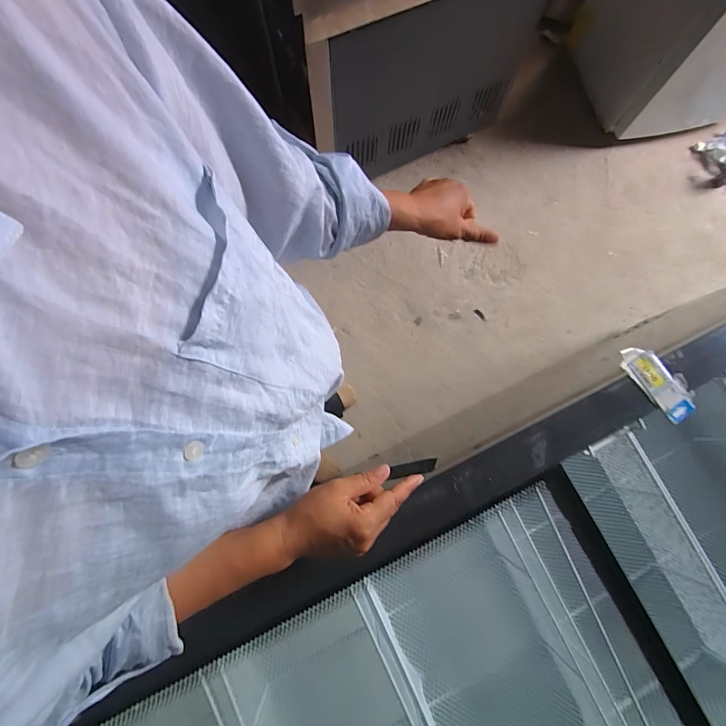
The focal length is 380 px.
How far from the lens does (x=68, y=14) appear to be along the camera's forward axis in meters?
0.137

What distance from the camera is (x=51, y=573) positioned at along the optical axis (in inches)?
6.74

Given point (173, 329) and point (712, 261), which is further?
point (712, 261)

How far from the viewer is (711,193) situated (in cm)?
148.4

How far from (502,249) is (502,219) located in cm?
11.7

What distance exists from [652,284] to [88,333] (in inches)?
67.61

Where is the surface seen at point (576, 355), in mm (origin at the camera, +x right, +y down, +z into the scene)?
(737, -26, 1303)

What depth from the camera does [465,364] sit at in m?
1.332

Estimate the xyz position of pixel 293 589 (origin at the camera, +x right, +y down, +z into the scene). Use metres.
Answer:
(-0.081, 0.264, 0.442)

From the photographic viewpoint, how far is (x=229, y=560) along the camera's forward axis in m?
0.359

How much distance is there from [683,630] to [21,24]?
123.8 cm

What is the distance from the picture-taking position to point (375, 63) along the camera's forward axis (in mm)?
1111

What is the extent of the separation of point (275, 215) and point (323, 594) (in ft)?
1.388

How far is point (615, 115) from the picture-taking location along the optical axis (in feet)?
4.934

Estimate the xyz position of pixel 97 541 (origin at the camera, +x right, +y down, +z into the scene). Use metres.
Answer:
(-0.132, 0.088, 0.188)

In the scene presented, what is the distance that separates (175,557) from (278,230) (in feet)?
0.931

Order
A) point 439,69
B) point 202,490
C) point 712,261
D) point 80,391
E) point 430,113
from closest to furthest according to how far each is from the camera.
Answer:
point 80,391 < point 202,490 < point 439,69 < point 430,113 < point 712,261

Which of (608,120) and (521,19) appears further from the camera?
(608,120)

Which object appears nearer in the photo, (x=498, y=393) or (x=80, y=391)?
(x=80, y=391)

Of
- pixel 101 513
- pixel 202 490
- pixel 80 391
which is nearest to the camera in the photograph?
pixel 80 391

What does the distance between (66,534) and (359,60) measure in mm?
1344

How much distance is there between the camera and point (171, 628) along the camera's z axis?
0.331 metres

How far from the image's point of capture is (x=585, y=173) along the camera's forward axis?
1.497 metres
